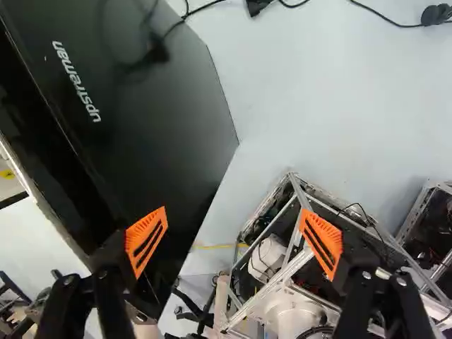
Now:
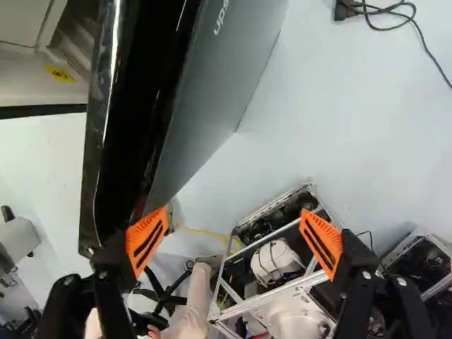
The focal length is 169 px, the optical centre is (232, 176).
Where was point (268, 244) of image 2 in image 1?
[259, 244]
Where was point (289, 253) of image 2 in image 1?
[275, 248]
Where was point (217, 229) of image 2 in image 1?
[230, 239]
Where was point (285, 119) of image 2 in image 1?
[245, 120]
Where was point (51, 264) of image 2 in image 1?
hidden
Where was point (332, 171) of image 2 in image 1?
[311, 151]
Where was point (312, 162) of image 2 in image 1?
[288, 150]
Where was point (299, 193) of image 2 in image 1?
[284, 184]
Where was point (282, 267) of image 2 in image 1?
[273, 263]
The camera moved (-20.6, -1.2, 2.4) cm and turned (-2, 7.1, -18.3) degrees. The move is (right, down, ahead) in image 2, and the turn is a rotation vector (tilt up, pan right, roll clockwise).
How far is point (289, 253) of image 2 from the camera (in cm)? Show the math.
Match in image 1: (275, 248)
Lens distortion: small
With the camera's turn undone = (275, 248) rotated by (2, -7.1, 18.3) degrees = (230, 246)
Parallax in x = 230 - 289 = -59 px
Pixels from centre = 230 - 232 = -2 px
Depth = (focal length · move right - pixels from centre · move ahead) / parallax = (169 · (-20.6) - (-2) · 2.4) / (-59) = (-3481.4 - (-4.8)) / (-59) = -3476.6 / (-59) = 58.9 cm
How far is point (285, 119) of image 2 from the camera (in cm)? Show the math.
Match in image 1: (245, 120)
Lens distortion: small
With the camera's turn undone = (245, 120) rotated by (2, -7.1, 18.3) degrees = (242, 118)
Parallax in x = 242 - 285 = -43 px
Pixels from centre = 242 - 232 = 10 px
Depth = (focal length · move right - pixels from centre · move ahead) / parallax = (169 · (-20.6) - 10 · 2.4) / (-43) = (-3481.4 - 24) / (-43) = -3505.4 / (-43) = 81.5 cm
